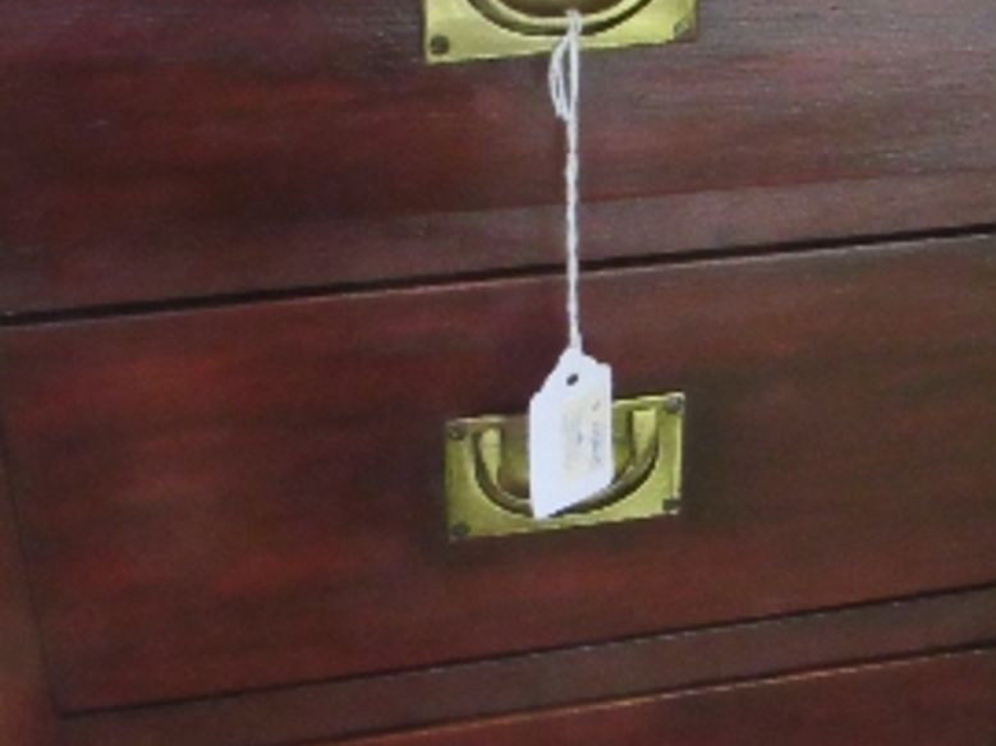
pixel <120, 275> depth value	68.0 cm
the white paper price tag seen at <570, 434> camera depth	71.8 cm
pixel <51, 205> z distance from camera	66.6 cm
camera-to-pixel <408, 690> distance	76.5 cm
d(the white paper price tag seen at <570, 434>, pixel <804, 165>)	11.0 cm
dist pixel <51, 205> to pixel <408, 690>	20.4 cm
